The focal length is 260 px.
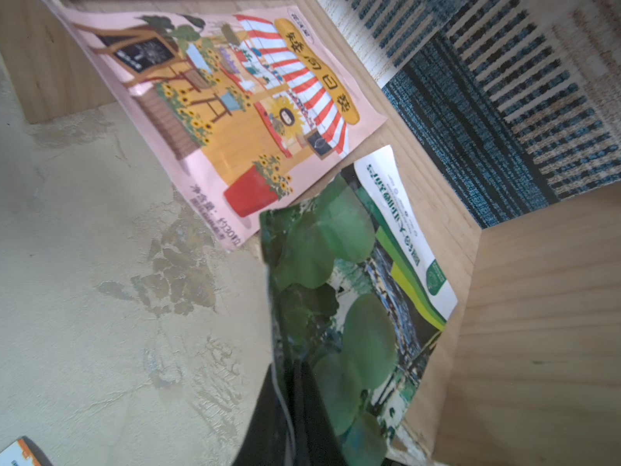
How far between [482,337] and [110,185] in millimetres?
368

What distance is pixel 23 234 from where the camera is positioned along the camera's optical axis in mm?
222

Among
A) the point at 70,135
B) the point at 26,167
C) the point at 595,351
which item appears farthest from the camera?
the point at 70,135

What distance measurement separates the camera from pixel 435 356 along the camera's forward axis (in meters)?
0.165

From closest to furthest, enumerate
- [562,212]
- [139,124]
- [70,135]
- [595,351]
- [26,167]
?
[139,124] → [595,351] → [562,212] → [26,167] → [70,135]

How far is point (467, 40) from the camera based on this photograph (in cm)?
32.0

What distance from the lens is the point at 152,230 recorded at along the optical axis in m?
0.291

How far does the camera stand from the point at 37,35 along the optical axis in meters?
0.201

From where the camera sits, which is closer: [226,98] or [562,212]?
[226,98]

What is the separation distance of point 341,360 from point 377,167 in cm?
12.3

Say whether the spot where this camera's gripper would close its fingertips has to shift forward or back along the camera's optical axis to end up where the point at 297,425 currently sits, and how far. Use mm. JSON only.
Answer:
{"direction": "back", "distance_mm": 27}

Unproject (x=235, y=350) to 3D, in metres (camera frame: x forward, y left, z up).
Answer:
(0.303, 0.090, -0.129)

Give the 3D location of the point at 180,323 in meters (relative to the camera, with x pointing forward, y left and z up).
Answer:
(0.277, 0.144, -0.093)

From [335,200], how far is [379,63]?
0.324 meters

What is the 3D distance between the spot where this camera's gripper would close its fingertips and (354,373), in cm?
3.6

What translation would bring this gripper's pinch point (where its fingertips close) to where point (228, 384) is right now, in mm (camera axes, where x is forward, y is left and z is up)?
(192, 85, -108)

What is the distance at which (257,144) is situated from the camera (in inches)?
5.37

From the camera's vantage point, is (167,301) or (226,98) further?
(167,301)

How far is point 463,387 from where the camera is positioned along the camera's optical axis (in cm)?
15.5

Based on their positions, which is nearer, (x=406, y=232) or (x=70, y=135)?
(x=406, y=232)

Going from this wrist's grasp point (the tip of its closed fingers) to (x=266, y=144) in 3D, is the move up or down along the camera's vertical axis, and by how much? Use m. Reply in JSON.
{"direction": "up", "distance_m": 0.095}

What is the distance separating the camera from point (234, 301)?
32.2cm

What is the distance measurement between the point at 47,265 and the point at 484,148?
0.518 meters

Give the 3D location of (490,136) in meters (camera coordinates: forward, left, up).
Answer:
(0.360, -0.232, 0.117)

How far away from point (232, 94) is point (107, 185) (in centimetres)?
23.6

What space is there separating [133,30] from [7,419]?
28.1 centimetres

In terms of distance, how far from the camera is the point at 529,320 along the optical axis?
15.7cm
